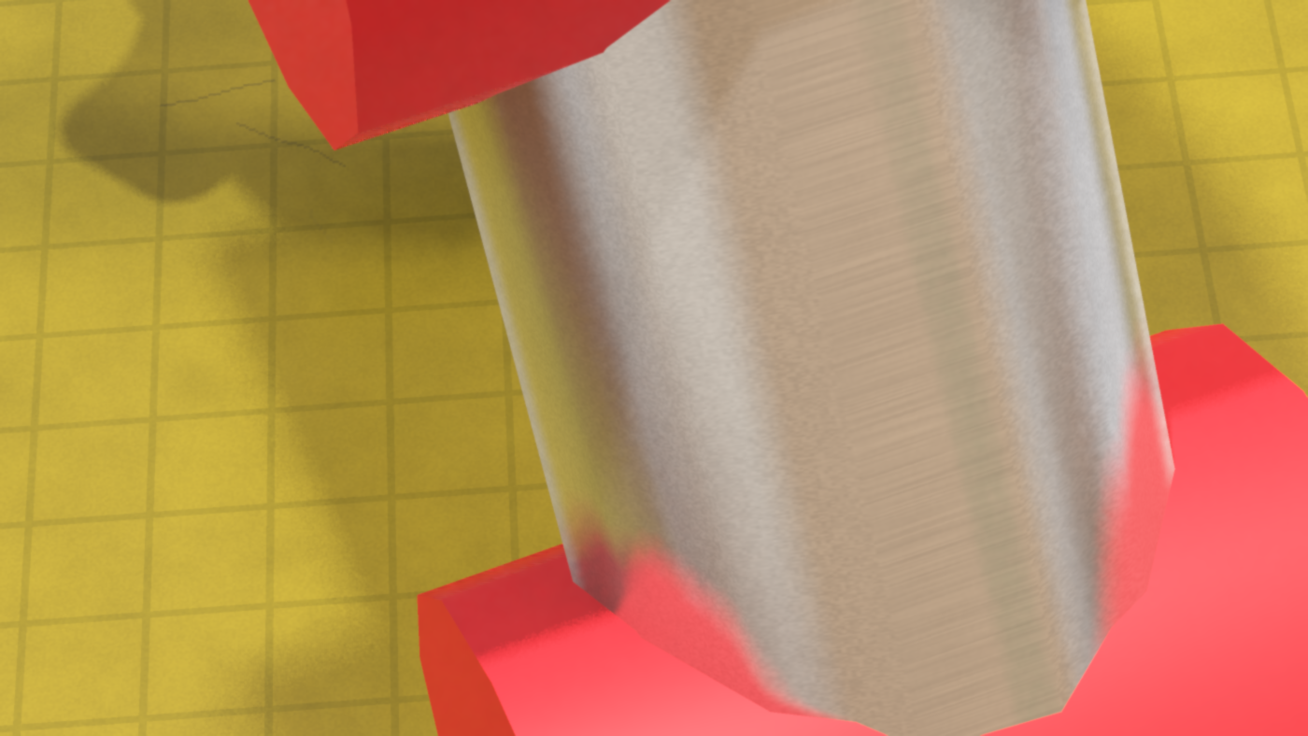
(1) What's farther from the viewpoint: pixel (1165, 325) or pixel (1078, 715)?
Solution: pixel (1165, 325)
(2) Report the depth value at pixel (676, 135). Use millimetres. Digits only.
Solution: 446
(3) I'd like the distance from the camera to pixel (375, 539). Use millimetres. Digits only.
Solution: 773
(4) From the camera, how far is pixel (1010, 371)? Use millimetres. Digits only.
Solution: 464
